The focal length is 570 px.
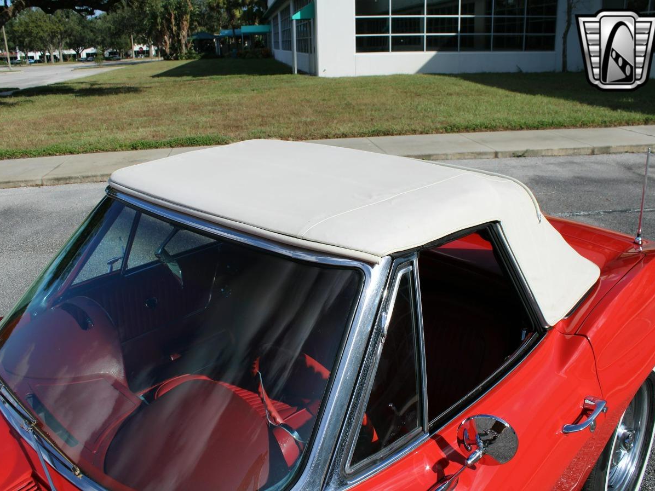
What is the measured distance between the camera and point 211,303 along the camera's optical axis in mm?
1763

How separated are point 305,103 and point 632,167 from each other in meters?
9.45

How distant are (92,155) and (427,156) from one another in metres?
6.04

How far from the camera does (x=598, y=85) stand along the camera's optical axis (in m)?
14.8

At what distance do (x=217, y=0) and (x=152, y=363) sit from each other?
258 ft

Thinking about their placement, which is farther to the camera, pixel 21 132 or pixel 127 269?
pixel 21 132

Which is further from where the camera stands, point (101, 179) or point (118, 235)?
point (101, 179)

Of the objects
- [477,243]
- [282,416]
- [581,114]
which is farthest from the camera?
[581,114]

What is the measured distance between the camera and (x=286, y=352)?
149 centimetres

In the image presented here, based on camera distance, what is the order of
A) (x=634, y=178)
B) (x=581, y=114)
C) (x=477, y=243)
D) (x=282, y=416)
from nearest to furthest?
1. (x=282, y=416)
2. (x=477, y=243)
3. (x=634, y=178)
4. (x=581, y=114)

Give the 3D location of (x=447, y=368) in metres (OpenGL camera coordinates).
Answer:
(0.47, -0.48, -2.25)

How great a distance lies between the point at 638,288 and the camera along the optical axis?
2.25 metres

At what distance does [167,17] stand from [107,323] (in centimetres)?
6949

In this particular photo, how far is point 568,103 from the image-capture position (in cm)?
1481

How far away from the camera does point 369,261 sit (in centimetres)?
142

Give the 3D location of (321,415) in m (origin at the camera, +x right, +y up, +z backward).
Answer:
(-0.02, -0.40, -1.36)

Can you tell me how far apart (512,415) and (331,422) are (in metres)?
0.64

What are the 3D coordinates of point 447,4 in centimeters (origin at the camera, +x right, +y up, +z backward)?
(512, 1032, -2457)

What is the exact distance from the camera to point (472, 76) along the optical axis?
23085mm

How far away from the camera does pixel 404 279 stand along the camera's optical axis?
1489 millimetres

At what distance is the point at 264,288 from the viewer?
1579 mm

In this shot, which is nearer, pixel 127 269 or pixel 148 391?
pixel 148 391

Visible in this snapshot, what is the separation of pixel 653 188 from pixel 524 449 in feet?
24.0
